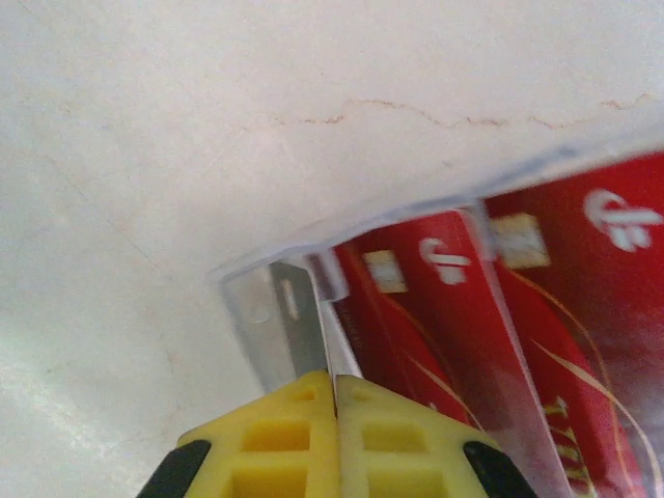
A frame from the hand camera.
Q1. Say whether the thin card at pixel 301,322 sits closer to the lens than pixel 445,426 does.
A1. Nope

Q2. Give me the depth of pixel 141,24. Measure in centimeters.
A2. 12.5 cm

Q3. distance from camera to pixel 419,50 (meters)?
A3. 0.146 m

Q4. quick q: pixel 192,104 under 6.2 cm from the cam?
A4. Nope

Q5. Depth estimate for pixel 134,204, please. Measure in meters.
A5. 0.128 m

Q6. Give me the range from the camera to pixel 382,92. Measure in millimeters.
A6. 144 mm

